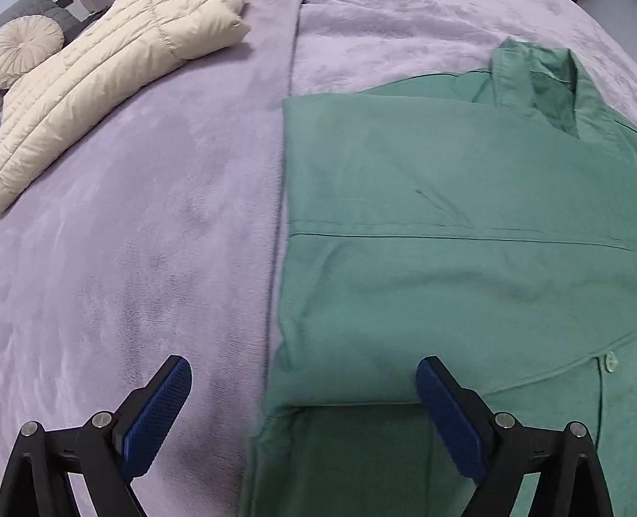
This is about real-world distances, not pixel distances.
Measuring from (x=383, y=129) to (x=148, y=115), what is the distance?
19.3 centimetres

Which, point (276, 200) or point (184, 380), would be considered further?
point (276, 200)

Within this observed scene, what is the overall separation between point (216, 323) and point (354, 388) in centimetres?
7.9

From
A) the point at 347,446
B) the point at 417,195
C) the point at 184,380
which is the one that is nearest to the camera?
the point at 184,380

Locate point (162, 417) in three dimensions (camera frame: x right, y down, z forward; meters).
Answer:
(-0.052, 0.053, 0.077)

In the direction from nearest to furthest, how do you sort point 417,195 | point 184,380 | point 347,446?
point 184,380
point 347,446
point 417,195

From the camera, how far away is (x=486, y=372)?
124 millimetres

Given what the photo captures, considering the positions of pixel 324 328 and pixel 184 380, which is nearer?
pixel 184 380

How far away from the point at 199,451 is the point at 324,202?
0.15 m

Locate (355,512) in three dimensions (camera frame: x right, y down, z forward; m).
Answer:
(0.021, 0.128, 0.105)

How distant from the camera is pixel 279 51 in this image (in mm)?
228

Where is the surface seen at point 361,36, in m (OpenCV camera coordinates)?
(0.049, -0.237, 0.243)

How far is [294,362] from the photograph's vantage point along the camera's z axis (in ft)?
0.44

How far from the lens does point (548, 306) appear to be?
0.13 meters

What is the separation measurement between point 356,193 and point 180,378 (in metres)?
0.13

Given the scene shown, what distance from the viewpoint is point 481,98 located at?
18.1 centimetres

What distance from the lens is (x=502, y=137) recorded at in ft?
0.55

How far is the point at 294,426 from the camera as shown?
128 millimetres

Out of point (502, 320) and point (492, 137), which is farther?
point (492, 137)

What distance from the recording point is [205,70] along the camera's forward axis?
0.21m

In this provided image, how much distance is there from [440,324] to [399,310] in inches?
0.89

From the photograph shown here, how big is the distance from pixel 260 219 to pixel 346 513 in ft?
0.56

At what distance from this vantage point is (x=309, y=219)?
0.16 metres
